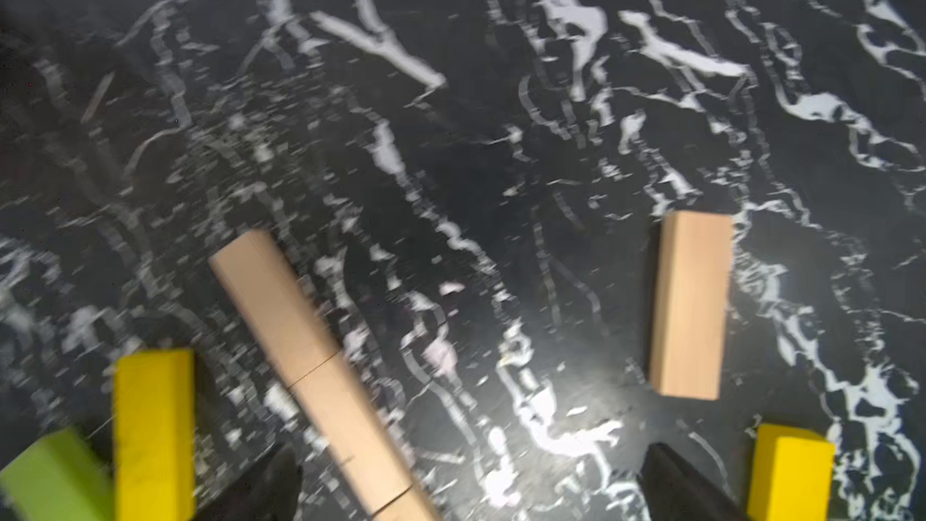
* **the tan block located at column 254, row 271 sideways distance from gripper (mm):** left by 116
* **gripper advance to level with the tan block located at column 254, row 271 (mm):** 104
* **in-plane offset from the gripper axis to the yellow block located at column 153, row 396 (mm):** left by 169, then down by 57
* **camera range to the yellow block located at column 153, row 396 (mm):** 189
